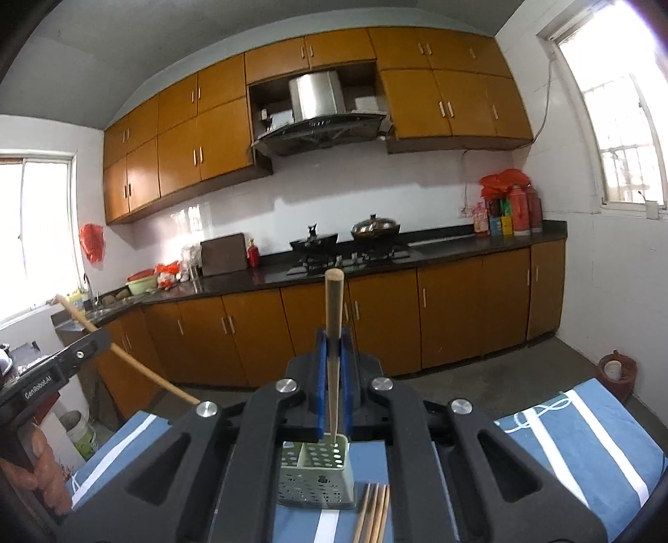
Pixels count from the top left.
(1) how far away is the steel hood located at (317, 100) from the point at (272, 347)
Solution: approx 5.3 ft
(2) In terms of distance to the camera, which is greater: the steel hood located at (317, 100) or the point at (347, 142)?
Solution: The point at (347, 142), it's more distant.
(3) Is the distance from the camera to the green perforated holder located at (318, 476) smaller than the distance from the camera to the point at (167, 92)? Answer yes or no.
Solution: Yes
